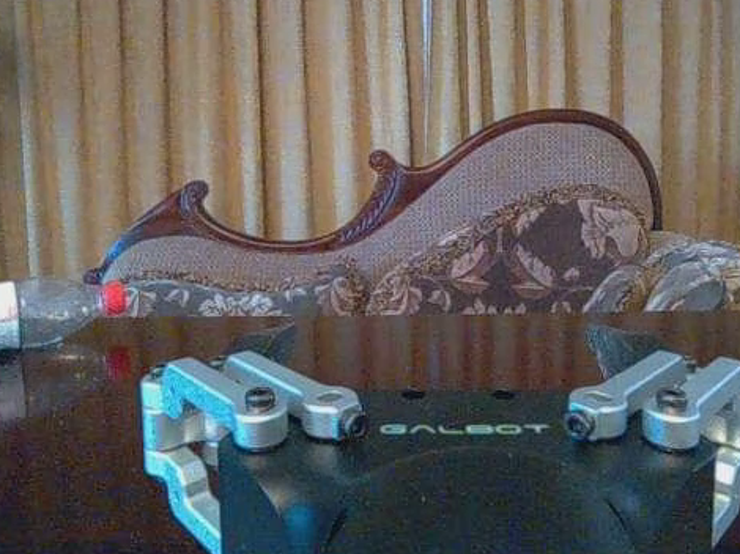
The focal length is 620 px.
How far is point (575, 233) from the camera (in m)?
1.52
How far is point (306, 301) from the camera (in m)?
1.59
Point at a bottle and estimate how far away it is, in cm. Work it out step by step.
Pixel: (33, 312)
Edge pixels: (14, 282), (23, 346)
Apparent size = √((23 − 14)² + (346 − 282)²) = 65 px
Real size ≈ 5.7 cm
Distance = focal length × real size ÷ apparent size = 620 × 5.7 ÷ 65 = 54.4 cm
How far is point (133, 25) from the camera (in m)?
2.33
